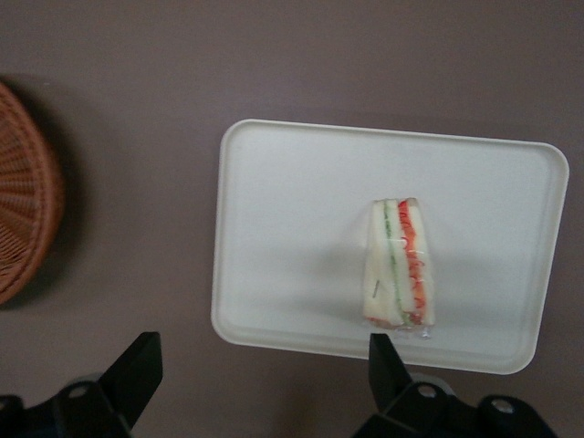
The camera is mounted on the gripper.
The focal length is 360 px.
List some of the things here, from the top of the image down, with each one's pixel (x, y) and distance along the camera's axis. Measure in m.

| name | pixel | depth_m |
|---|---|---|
| brown wicker basket | [32, 194] | 0.416 |
| white tray | [295, 200] | 0.409 |
| wrapped sandwich | [399, 292] | 0.360 |

